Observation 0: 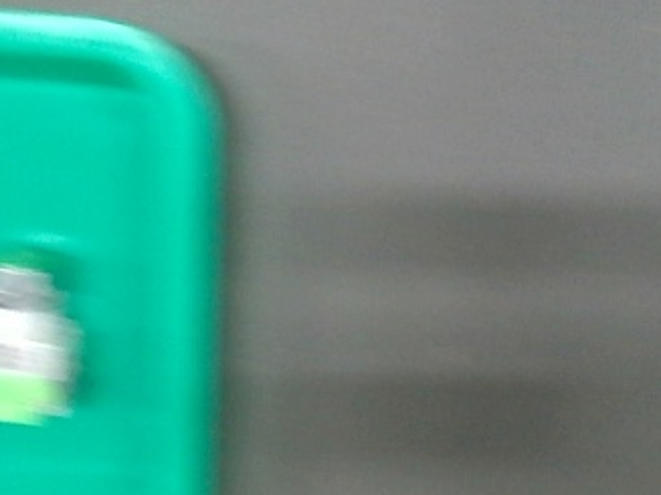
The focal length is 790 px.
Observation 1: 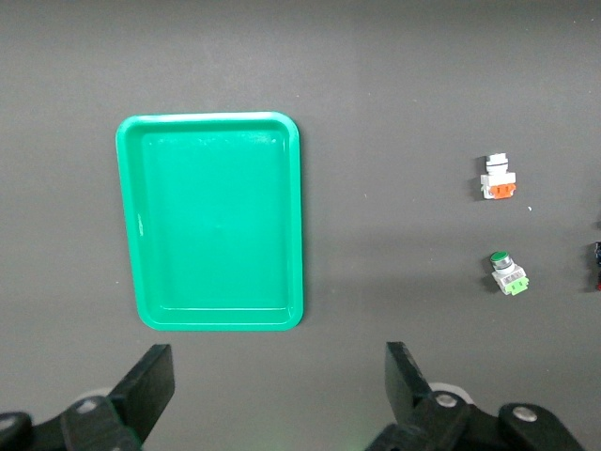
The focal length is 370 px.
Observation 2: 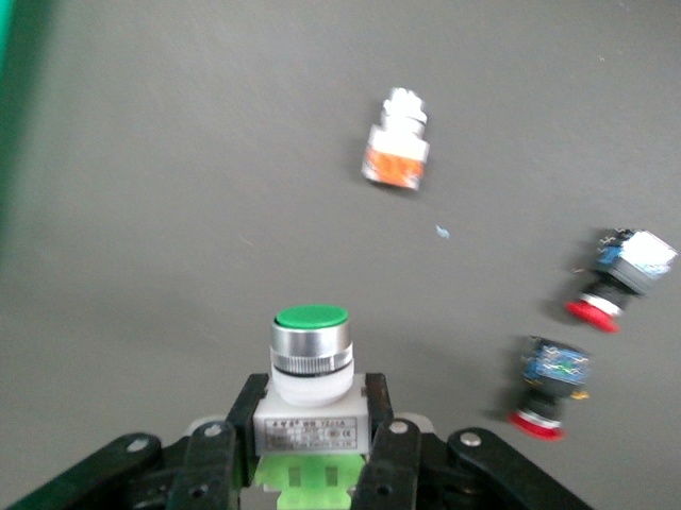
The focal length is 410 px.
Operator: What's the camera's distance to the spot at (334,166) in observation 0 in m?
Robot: approximately 0.308 m
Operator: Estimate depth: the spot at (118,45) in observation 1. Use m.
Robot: approximately 0.517 m
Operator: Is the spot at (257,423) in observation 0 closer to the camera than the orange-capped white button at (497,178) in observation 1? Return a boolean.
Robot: true
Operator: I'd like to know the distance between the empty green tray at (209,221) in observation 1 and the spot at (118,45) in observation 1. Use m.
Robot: approximately 0.282 m
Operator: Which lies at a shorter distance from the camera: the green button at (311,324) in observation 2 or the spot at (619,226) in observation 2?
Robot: the green button at (311,324) in observation 2
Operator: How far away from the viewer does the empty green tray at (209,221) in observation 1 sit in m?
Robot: approximately 0.567 m
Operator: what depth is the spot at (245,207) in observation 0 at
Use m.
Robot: approximately 0.312 m
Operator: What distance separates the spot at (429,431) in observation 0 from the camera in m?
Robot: approximately 0.333 m
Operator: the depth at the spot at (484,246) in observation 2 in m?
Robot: approximately 0.332 m
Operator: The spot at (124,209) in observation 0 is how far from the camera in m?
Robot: approximately 0.311 m
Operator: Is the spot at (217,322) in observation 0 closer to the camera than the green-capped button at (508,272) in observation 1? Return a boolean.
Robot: true
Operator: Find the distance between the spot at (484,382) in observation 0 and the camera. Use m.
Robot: approximately 0.327 m
